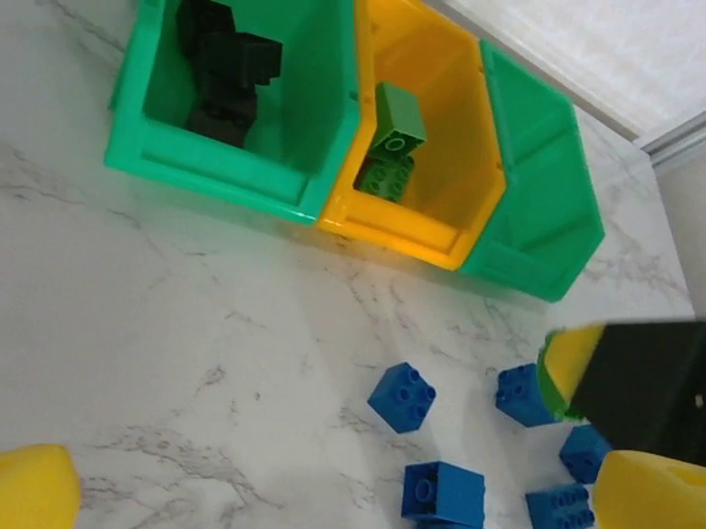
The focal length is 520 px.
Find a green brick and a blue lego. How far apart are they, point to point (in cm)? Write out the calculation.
Green brick: pixel (401, 131), depth ≈ 33.8 cm
Blue lego: pixel (401, 399), depth ≈ 31.3 cm
Gap in the image plane ≈ 17.1 cm
Depth gap = 33.8 − 31.3 = 2.5 cm
Straight-line distance = √(gap in the image plane² + depth gap²) = √(17.1² + 2.5²) = 17.3 cm
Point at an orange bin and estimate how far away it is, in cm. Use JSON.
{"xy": [413, 49], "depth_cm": 39.6}
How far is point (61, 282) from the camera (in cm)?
24.9
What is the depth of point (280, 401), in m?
0.294
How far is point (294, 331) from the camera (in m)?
0.315
